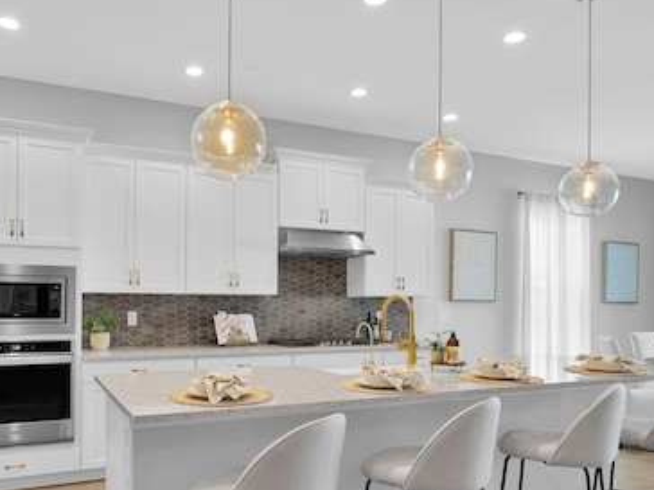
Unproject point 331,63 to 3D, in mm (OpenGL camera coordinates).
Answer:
(16, 1214, -4165)

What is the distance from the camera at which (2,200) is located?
370 cm

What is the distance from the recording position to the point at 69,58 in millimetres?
3932

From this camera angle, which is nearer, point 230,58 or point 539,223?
point 230,58

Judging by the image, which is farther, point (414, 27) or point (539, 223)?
point (539, 223)

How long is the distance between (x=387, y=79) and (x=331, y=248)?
1376mm

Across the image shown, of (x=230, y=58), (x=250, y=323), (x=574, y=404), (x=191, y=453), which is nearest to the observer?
(x=191, y=453)

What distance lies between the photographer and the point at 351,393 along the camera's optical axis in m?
2.25

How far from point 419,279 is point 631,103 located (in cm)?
217

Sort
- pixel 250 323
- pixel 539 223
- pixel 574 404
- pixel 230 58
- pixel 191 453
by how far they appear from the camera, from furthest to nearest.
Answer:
pixel 539 223 → pixel 250 323 → pixel 230 58 → pixel 574 404 → pixel 191 453

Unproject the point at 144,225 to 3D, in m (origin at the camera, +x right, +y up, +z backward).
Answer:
(-1.36, 0.14, -4.33)

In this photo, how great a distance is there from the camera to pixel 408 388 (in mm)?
2296

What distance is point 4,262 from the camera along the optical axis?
3666 millimetres

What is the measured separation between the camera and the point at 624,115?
5.35 m

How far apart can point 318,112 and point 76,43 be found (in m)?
2.09

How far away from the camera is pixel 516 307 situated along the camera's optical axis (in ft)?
21.7

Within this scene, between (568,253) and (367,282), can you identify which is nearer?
(367,282)

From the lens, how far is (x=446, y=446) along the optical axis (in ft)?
6.66

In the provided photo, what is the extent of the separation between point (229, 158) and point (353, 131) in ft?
11.2

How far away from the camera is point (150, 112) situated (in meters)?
4.76

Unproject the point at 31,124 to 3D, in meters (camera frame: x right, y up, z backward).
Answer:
(-1.92, 0.78, -3.78)

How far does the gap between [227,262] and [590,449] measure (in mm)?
2955

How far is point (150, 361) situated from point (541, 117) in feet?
12.7
